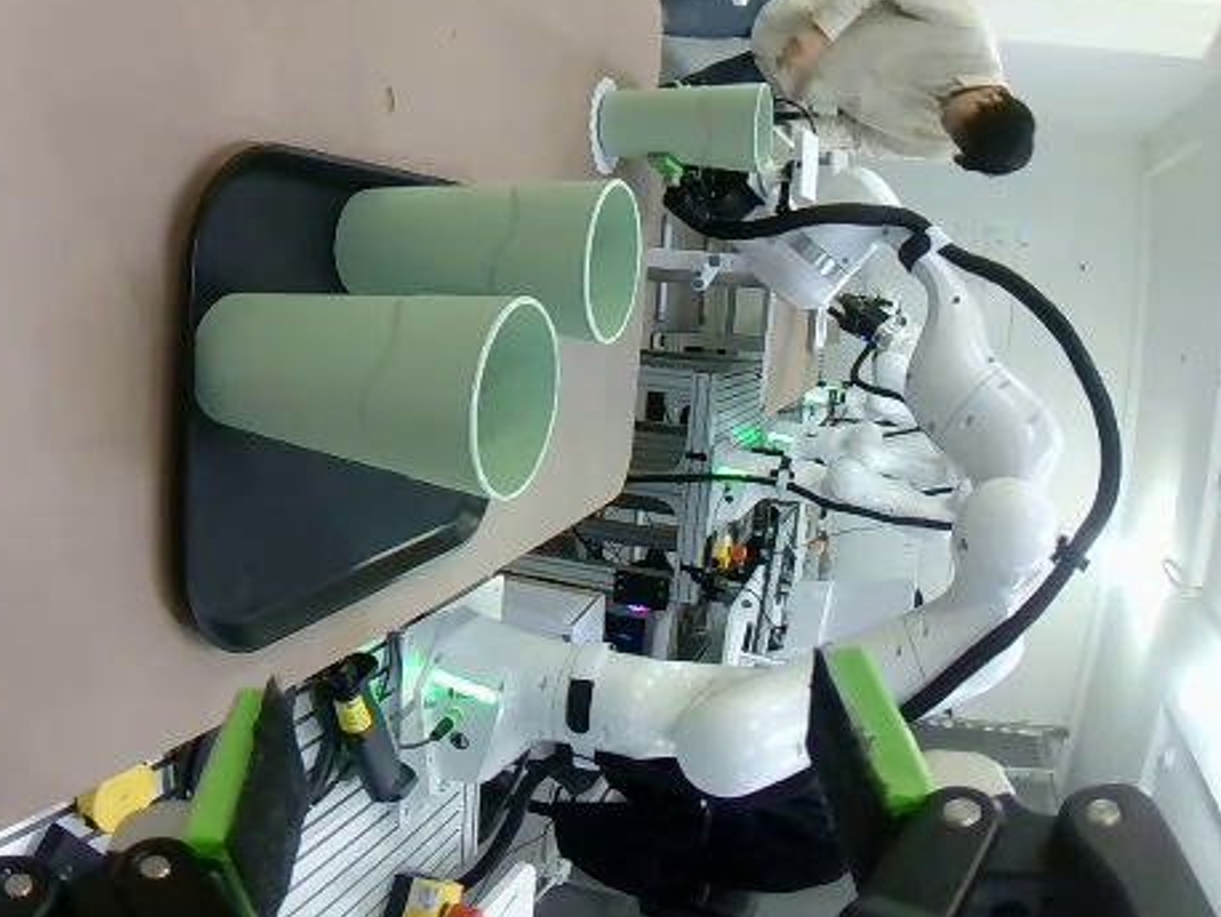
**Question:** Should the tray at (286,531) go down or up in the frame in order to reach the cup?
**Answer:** up

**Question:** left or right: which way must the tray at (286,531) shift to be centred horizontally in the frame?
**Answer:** right

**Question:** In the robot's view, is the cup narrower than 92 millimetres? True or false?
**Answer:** true

